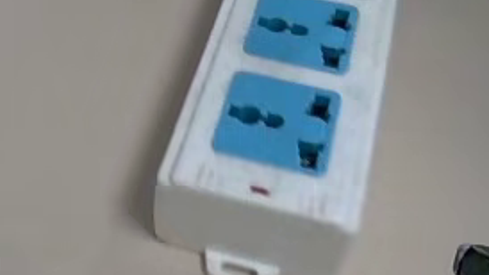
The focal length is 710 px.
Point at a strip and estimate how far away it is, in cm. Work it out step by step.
Position in the image: (281, 106)
Endpoints: (207, 42), (382, 90)
Apparent size = sqrt((382 - 207)^2 + (90 - 42)^2) = 181 px
Real size ≈ 5.2 cm
Depth = focal length * real size / apparent size = 710 * 5.2 / 181 = 20.4 cm
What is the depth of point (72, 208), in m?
0.207
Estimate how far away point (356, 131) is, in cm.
19.0
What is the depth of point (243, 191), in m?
0.179
